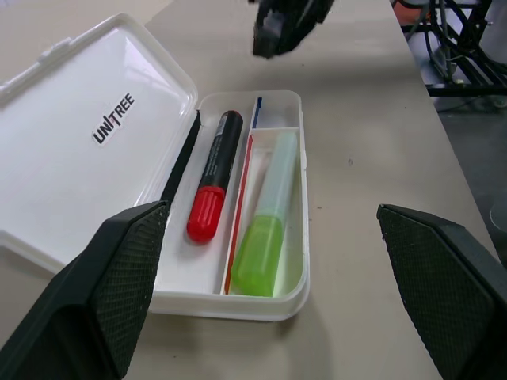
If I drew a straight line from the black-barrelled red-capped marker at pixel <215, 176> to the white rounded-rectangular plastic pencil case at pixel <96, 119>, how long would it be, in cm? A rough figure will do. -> Roughly 8 cm.
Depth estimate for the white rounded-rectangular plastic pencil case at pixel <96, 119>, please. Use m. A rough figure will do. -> Roughly 0.18 m.
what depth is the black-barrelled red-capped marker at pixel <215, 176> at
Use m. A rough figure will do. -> Roughly 0.20 m.
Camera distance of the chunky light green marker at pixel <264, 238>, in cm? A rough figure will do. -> Roughly 16 cm.
